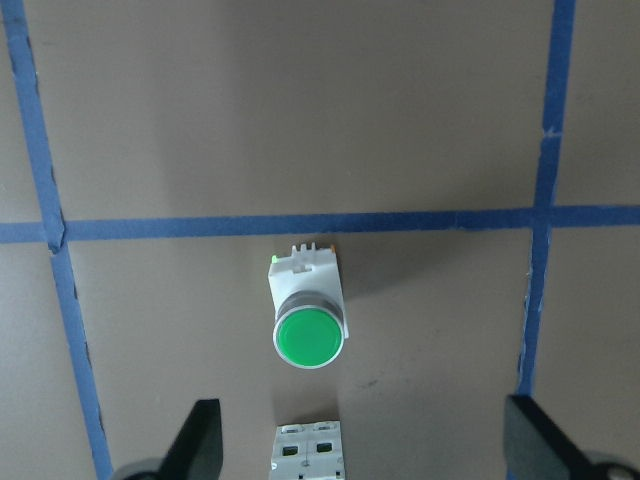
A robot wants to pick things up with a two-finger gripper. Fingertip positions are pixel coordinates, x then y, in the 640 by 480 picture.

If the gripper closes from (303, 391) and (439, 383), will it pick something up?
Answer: No

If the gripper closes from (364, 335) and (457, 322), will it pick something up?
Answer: No

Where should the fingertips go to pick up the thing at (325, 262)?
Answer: [[251, 308], [368, 288]]

